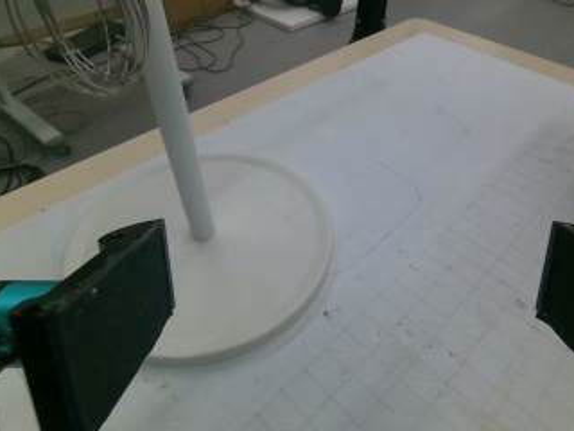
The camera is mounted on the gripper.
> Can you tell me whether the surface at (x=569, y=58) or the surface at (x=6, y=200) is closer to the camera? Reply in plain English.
The surface at (x=6, y=200) is nearer.
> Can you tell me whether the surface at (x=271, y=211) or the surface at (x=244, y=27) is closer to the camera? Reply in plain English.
The surface at (x=271, y=211) is nearer.
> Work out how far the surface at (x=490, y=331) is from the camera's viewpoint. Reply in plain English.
I'd estimate 26.3 cm.
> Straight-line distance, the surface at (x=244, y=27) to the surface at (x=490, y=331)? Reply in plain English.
They're about 228.9 cm apart.
